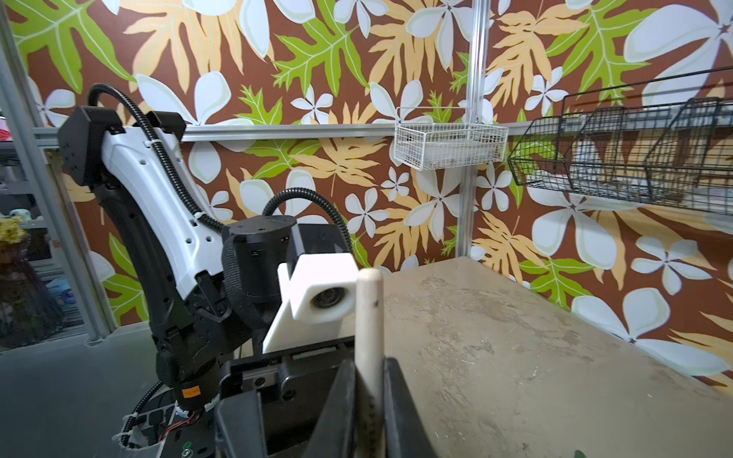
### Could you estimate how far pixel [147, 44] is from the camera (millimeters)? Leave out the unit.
506

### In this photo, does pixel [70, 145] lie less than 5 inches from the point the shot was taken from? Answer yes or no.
no

